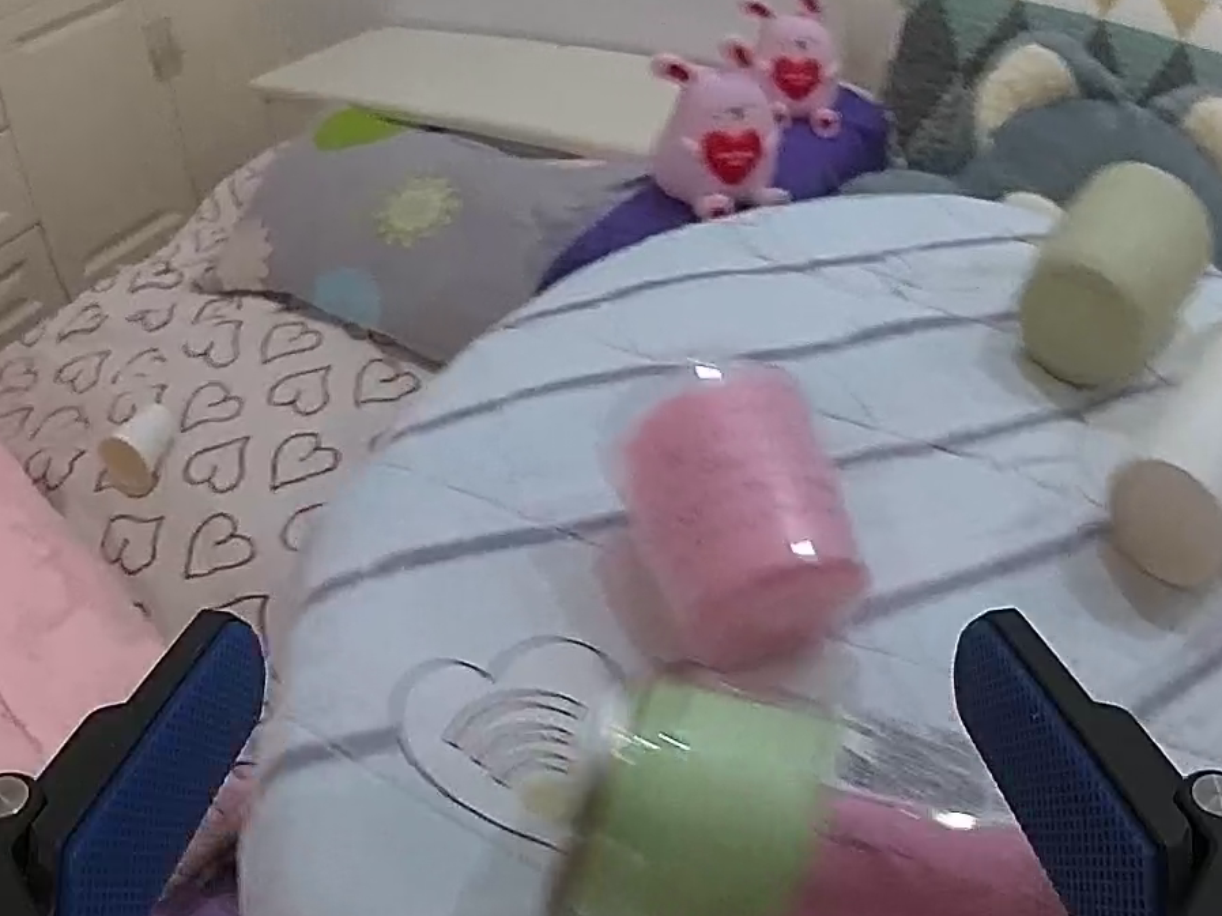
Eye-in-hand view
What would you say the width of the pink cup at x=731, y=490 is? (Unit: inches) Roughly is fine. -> 2 inches.
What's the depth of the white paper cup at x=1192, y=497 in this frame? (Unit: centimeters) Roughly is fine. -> 22 centimeters.
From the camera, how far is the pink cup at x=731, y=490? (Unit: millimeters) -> 215 millimeters.
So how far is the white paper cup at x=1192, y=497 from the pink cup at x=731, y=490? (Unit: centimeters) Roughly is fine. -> 15 centimeters.
